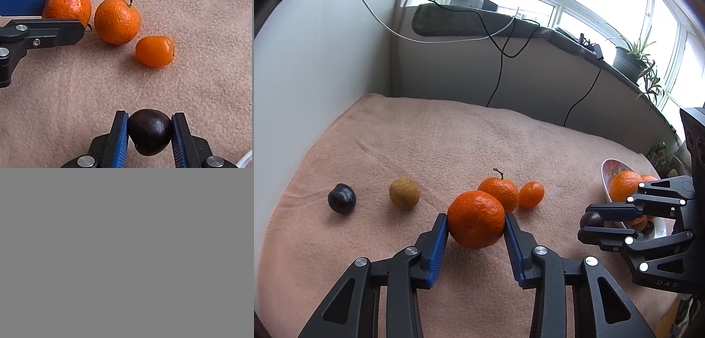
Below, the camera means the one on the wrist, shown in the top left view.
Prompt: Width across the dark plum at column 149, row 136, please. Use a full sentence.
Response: The breadth of the dark plum at column 149, row 136 is about 0.9 inches.

